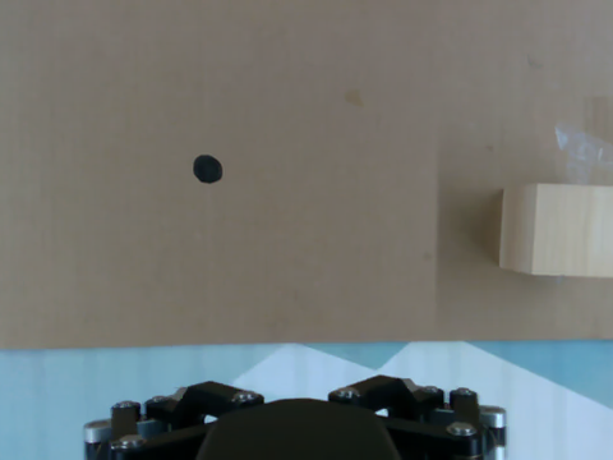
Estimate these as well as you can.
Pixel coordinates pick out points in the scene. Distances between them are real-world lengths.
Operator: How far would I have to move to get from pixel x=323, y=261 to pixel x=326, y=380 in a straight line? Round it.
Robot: approx 9 centimetres
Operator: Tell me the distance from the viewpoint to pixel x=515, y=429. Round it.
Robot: 45 centimetres from the camera.
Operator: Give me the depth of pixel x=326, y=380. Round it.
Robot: 45 centimetres.
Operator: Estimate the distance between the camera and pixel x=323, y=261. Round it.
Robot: Around 44 centimetres.
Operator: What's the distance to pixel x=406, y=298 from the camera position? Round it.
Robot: 44 centimetres or so.
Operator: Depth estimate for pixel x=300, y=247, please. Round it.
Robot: 44 centimetres, roughly.
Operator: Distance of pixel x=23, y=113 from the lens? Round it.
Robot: I'd estimate 43 centimetres.
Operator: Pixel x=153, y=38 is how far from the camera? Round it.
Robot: About 44 centimetres from the camera.
